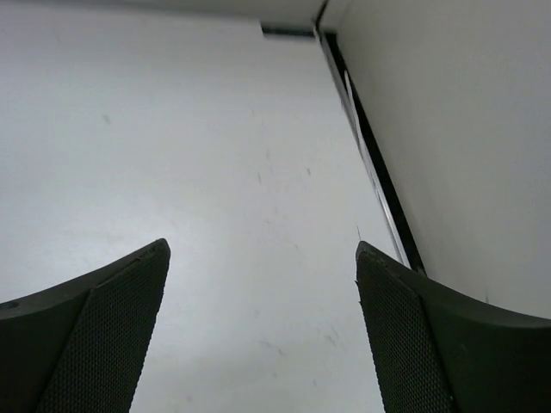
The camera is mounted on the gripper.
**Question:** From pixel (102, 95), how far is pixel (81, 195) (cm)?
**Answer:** 15.9cm

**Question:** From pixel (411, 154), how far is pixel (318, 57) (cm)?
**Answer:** 26.1cm

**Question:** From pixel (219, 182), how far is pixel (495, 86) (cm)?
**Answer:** 36.9cm

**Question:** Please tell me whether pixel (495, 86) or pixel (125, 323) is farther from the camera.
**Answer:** pixel (495, 86)

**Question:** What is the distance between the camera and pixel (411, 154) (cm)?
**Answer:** 54.6cm

